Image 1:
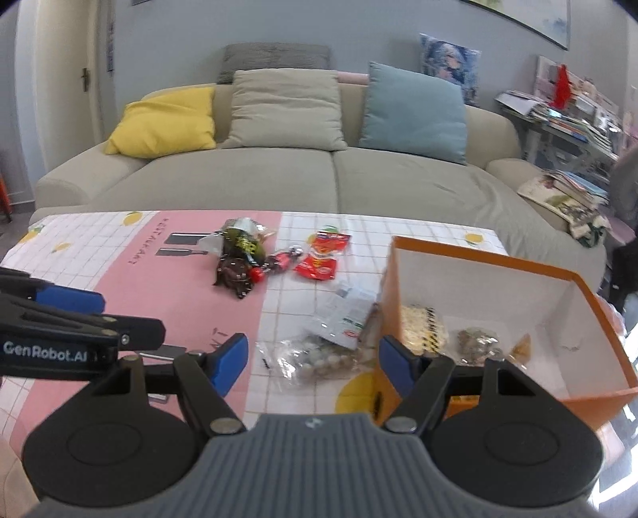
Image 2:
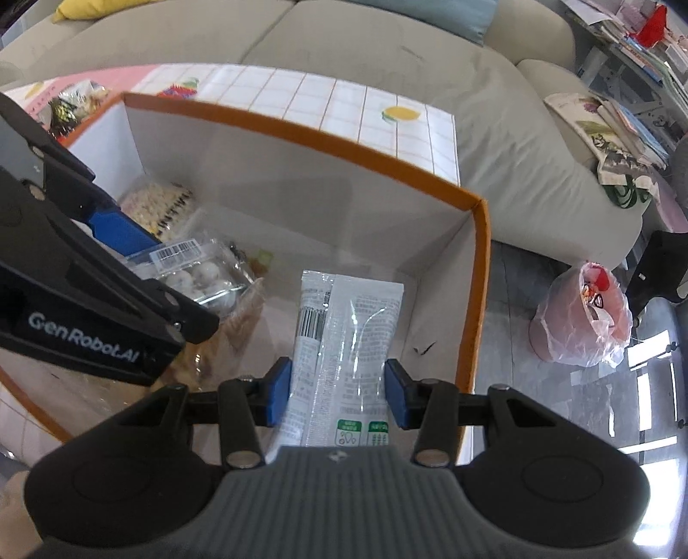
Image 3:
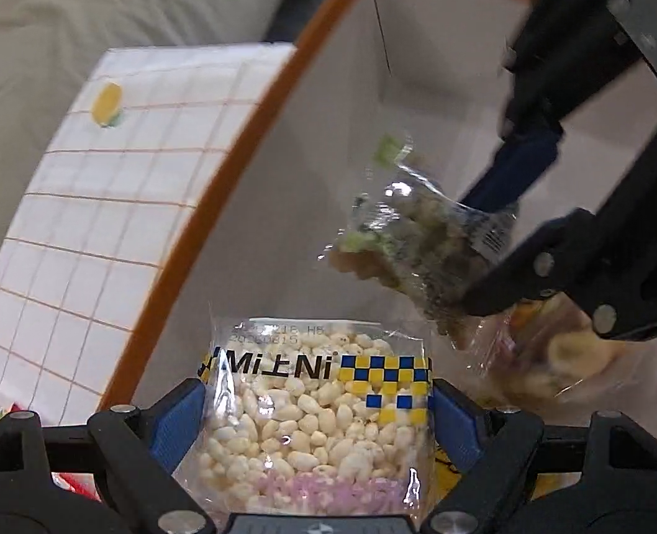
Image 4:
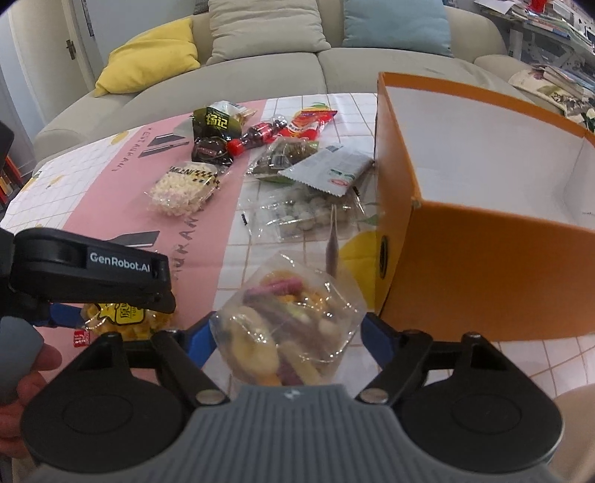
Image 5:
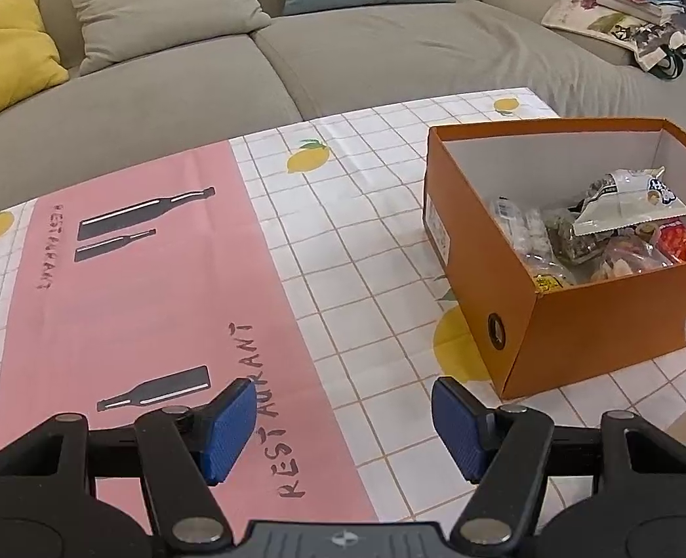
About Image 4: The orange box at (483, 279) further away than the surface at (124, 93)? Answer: No
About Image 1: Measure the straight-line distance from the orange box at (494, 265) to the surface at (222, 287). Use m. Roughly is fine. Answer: 0.37 m
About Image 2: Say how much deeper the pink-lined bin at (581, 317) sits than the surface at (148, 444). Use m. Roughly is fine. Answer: 0.49 m
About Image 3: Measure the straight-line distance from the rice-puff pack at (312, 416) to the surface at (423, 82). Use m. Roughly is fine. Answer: 0.26 m
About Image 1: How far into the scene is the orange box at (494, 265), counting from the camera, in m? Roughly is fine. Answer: 0.32 m
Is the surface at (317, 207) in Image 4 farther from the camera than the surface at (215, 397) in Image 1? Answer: Yes
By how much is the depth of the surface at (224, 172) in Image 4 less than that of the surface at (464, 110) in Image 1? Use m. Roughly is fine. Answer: 0.69 m
